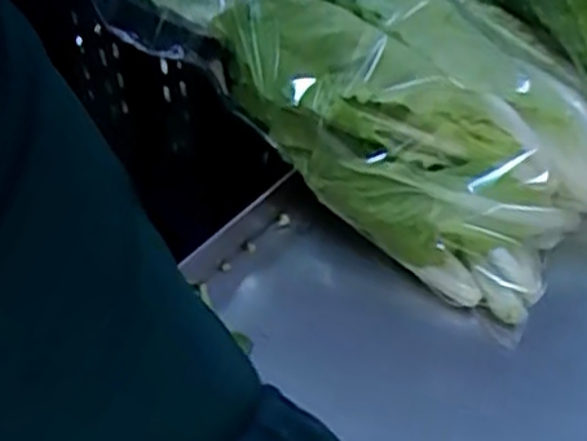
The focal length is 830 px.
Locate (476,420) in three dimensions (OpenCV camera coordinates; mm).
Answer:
(139, 152, 630)

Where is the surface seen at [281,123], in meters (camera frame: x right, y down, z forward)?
(-0.010, -0.080, 0.682)

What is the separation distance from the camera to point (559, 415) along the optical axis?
0.605 meters

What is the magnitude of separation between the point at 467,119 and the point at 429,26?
87 millimetres

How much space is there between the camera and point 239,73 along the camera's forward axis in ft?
2.179

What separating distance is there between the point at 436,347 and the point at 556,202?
14.9cm

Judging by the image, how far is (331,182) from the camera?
0.659m

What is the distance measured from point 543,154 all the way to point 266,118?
0.731 ft

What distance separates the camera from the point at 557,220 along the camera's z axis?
0.636 m

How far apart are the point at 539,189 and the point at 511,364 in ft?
0.456

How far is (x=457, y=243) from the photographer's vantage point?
627 millimetres

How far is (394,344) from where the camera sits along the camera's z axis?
673 millimetres

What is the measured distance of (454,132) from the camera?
64.2cm

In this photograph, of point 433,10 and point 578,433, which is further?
point 433,10

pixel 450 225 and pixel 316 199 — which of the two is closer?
pixel 450 225

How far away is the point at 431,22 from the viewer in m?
0.666

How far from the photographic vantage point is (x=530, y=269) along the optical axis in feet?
2.066

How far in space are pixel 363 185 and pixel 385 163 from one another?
0.96 inches

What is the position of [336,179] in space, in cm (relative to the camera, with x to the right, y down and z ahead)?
(3.4, -3.3, 65.5)

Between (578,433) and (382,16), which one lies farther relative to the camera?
(382,16)

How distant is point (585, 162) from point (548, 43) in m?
0.146
